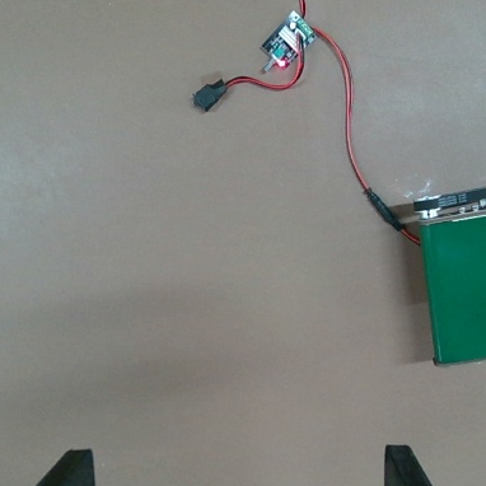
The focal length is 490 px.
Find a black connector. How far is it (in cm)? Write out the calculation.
Location: (206, 98)
Edge pixels: (198, 105), (223, 80)
Size in the image = sqrt((223 - 198)**2 + (105 - 80)**2) = 35 px
Real size ~ 3.8 cm
Distance from the camera = focal length * real size / size in the image = 490 * 3.8 / 35 = 53.2 cm
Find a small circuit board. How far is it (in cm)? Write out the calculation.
Location: (293, 32)
Edge pixels: (267, 61), (306, 23)
Size in the image = sqrt((306 - 267)**2 + (61 - 23)**2) = 54 px
Real size ~ 5.6 cm
Distance from the camera = focal length * real size / size in the image = 490 * 5.6 / 54 = 50.8 cm
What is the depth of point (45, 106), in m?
0.548
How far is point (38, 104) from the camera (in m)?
0.548
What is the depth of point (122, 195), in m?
0.564
